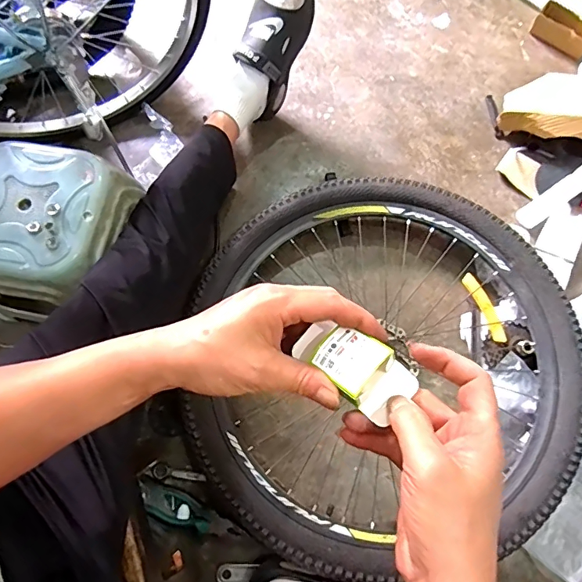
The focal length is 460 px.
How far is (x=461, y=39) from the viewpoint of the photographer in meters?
1.044

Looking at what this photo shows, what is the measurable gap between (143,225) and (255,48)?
406 millimetres

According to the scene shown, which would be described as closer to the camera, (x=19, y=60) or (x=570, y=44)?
(x=19, y=60)

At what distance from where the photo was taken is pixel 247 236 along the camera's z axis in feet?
2.670

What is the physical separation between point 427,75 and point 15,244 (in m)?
0.888

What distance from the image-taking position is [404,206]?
0.836 m

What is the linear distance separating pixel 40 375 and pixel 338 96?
0.885 meters

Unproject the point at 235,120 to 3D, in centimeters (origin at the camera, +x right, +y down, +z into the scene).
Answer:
(-10.5, -32.2, 85.9)

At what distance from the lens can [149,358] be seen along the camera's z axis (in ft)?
1.001

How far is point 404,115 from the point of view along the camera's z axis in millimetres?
983

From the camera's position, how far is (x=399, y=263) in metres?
0.865

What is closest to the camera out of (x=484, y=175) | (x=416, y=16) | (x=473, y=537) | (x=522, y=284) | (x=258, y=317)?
(x=473, y=537)

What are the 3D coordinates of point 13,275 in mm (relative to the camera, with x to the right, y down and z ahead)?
(-391, -22, 643)

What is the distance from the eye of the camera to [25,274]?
643 millimetres

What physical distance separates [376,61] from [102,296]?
32.17 inches

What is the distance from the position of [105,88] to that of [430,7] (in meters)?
0.780

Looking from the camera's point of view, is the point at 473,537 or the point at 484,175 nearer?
the point at 473,537

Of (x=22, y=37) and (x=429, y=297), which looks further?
(x=429, y=297)

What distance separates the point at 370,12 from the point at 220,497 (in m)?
1.085

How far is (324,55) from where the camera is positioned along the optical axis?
1037 millimetres

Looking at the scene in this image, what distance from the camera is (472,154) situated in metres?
0.952

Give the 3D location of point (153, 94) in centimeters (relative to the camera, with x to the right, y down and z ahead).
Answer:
(-28.4, -40.7, 94.3)

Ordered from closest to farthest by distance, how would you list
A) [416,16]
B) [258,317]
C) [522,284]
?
[258,317] → [522,284] → [416,16]
